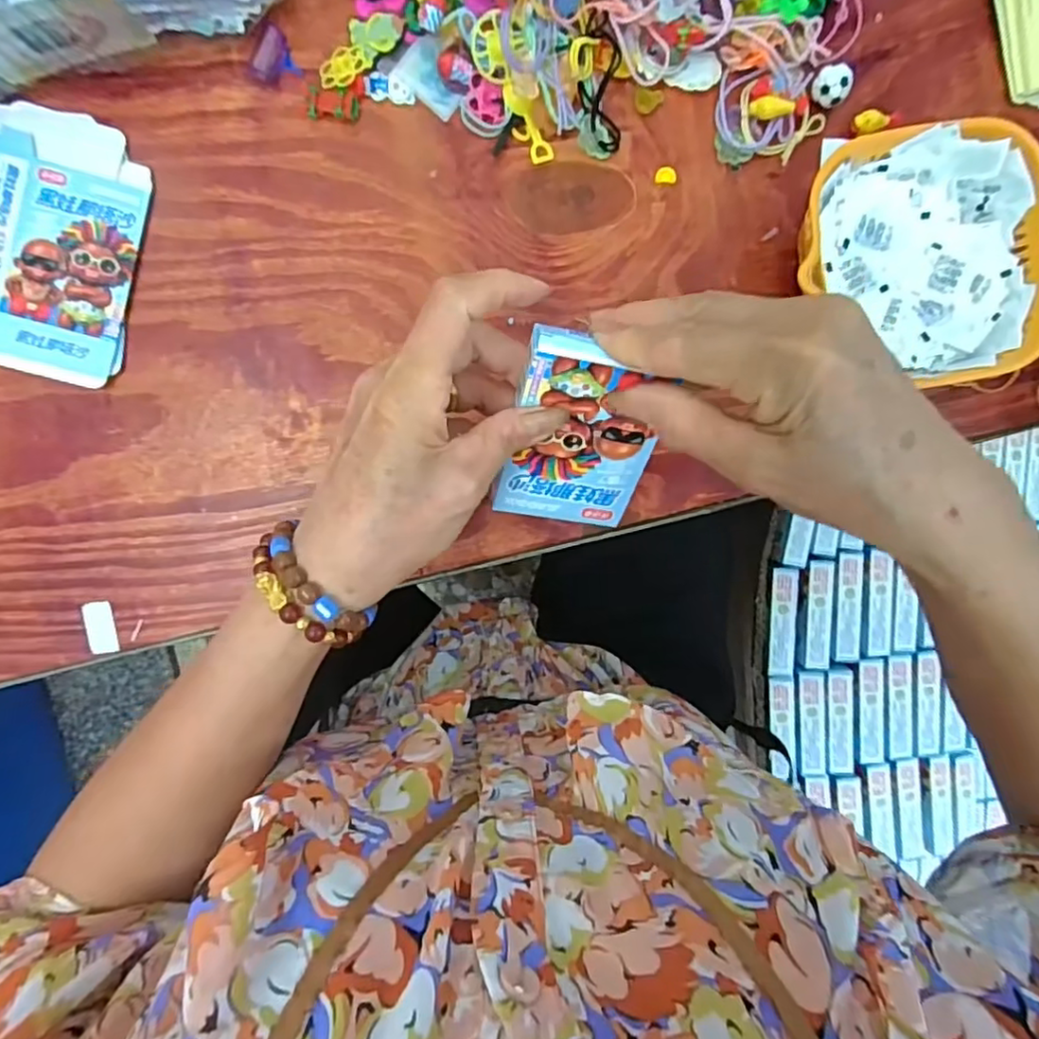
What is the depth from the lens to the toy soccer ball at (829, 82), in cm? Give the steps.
Opposite edges: (831, 63), (830, 109)
True size across the view ~ 2.8 cm
Size in pixels = sqrt((831 - 830)**2 + (109 - 63)**2) = 46 px
Focal length ~ 620 px
Distance = focal length * true size / size in pixels = 620 * 2.8 / 46 = 37.7 cm
